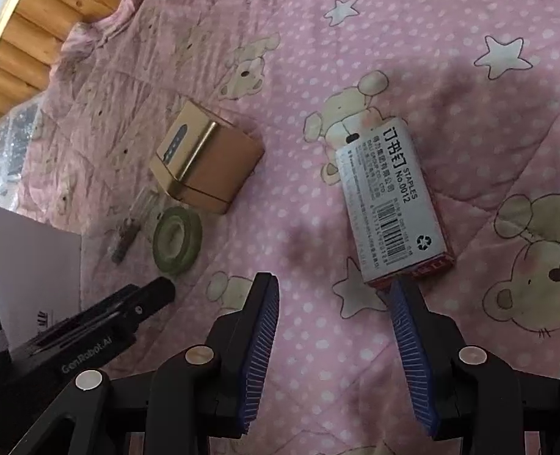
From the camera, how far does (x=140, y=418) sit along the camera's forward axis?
0.07 m

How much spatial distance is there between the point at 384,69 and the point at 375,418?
0.18 m

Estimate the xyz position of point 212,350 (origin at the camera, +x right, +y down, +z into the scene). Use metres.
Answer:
(-0.016, 0.029, 0.085)

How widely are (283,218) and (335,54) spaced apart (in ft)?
0.35

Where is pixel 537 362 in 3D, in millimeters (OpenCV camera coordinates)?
(94, 54, 111)

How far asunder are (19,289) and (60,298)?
0.05 m

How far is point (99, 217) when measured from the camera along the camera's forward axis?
1.219 feet

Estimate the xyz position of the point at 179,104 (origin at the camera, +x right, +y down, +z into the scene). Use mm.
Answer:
(-95, -110, 326)

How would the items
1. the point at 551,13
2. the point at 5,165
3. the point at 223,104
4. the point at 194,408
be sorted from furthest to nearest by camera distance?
the point at 5,165, the point at 223,104, the point at 551,13, the point at 194,408

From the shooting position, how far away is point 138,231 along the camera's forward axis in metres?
0.31

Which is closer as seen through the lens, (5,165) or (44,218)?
(44,218)

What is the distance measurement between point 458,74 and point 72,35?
67.2 centimetres

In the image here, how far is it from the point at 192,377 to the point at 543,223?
135mm

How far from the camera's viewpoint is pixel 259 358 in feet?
0.31

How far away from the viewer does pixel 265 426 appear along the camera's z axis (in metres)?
0.18

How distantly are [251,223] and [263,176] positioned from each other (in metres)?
0.03

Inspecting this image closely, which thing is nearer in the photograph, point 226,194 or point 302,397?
point 302,397

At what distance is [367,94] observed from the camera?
0.19 meters

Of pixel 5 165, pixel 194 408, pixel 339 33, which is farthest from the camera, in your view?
pixel 5 165

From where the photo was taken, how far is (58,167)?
512 millimetres

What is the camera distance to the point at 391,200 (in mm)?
152

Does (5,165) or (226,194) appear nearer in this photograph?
(226,194)

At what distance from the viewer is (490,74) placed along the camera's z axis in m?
0.15
